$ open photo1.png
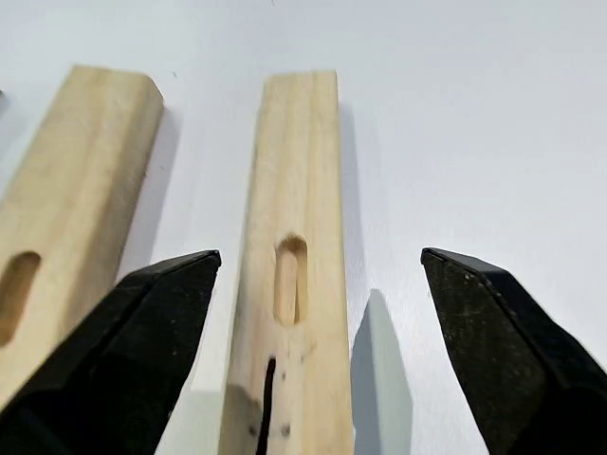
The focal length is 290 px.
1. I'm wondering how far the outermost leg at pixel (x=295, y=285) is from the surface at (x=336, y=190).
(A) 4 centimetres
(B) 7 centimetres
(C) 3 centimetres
A
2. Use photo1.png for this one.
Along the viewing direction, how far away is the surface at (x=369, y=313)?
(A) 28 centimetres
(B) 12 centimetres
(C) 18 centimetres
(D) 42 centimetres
B
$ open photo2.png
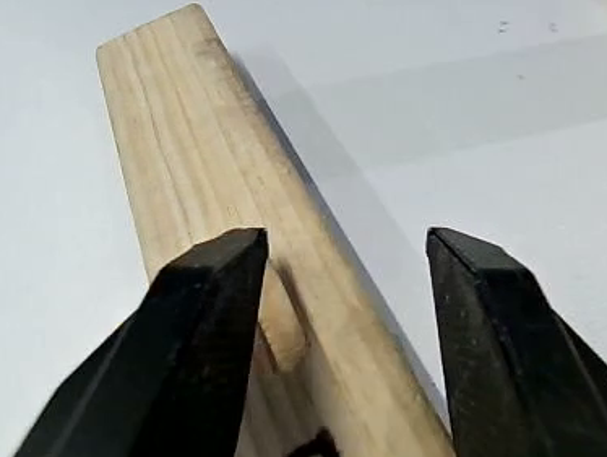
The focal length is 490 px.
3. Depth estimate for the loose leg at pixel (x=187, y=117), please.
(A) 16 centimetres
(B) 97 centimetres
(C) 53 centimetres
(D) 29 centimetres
A
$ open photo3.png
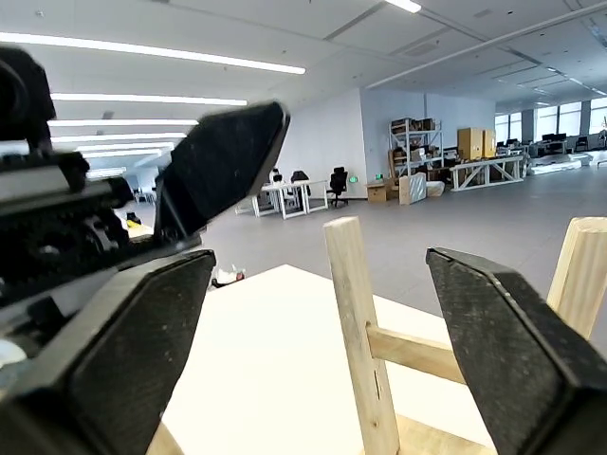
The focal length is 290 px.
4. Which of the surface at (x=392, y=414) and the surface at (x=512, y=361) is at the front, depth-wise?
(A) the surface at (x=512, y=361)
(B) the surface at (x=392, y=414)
A
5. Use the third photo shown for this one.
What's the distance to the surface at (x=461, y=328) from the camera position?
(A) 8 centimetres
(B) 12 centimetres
A
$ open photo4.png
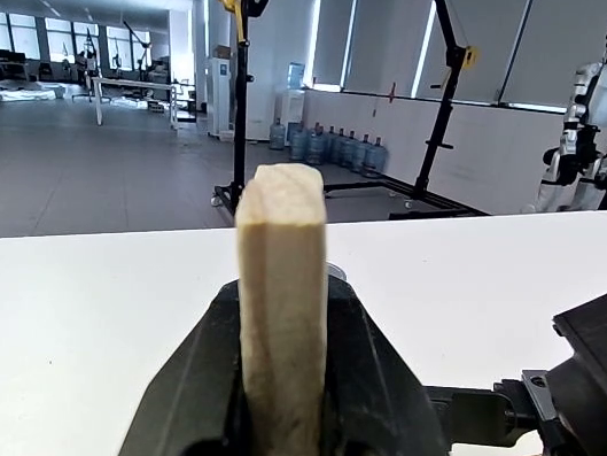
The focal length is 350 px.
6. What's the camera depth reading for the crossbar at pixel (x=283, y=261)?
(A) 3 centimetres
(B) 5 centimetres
B
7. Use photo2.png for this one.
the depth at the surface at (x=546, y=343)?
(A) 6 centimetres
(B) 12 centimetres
A
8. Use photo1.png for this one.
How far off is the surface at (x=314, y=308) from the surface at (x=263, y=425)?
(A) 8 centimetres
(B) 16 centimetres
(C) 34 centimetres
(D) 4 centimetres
D
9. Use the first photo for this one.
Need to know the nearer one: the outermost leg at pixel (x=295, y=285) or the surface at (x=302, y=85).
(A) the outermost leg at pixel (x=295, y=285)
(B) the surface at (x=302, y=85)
A
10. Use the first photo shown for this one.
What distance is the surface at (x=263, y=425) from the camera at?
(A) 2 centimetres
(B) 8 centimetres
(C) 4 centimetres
B
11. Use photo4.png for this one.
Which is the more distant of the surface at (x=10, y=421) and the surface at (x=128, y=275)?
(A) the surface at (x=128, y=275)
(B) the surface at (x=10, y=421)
A
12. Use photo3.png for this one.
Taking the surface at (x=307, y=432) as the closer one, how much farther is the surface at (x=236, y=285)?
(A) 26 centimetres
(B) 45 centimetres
B
